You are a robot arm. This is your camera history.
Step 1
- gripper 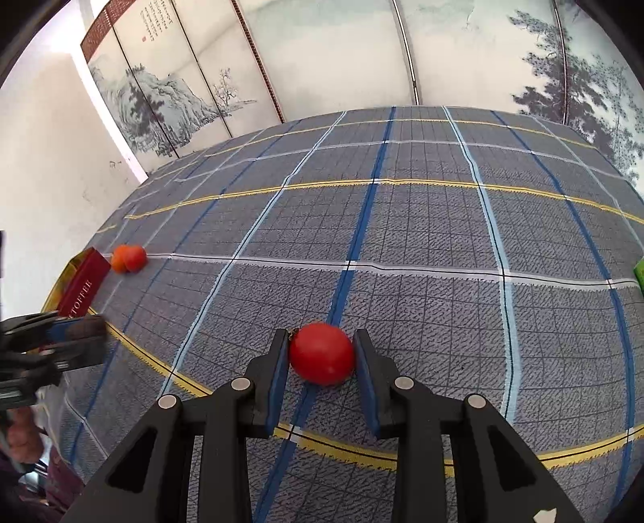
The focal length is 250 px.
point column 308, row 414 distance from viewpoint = 0.11 m.
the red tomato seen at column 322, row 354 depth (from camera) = 0.11 m.
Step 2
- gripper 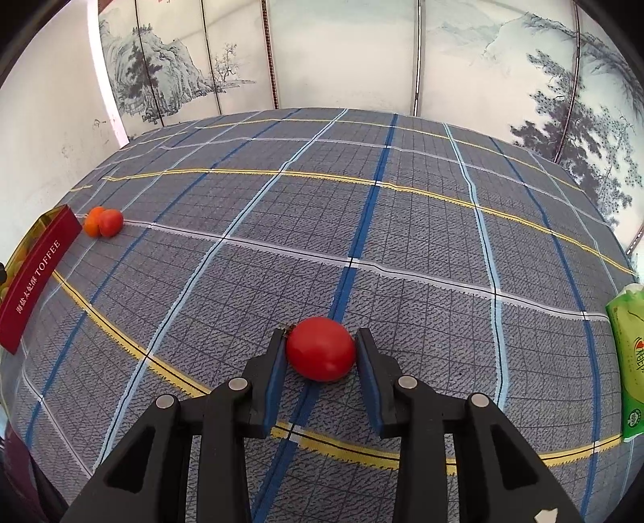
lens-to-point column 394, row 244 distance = 0.18 m.
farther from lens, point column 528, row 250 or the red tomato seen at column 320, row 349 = Point column 528, row 250.
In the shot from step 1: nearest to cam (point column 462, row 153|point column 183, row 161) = Point column 462, row 153.
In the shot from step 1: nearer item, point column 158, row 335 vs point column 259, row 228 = Point column 158, row 335.
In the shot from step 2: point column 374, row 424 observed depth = 0.07 m.
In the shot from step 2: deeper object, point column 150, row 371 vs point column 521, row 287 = Point column 521, row 287.
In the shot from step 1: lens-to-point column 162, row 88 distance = 0.90 m.
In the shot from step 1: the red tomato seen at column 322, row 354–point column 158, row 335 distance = 0.16 m.
